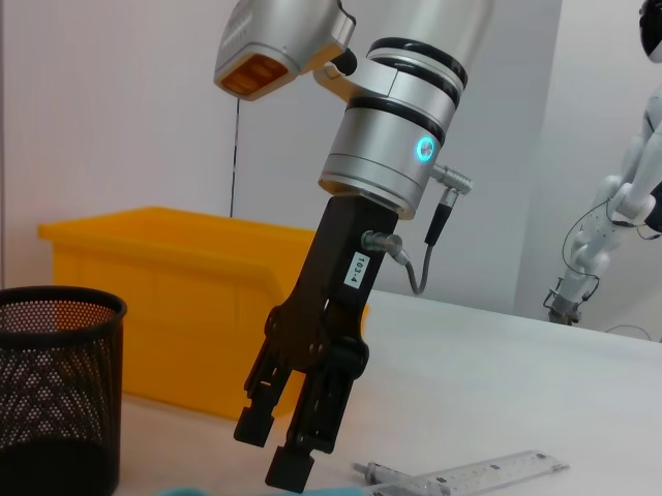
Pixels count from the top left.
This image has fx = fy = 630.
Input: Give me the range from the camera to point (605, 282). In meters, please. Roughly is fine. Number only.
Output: 2.10
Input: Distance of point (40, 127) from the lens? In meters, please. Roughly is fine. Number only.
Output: 0.54
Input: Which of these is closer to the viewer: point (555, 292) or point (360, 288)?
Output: point (360, 288)
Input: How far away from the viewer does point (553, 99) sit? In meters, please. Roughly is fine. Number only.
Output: 2.07
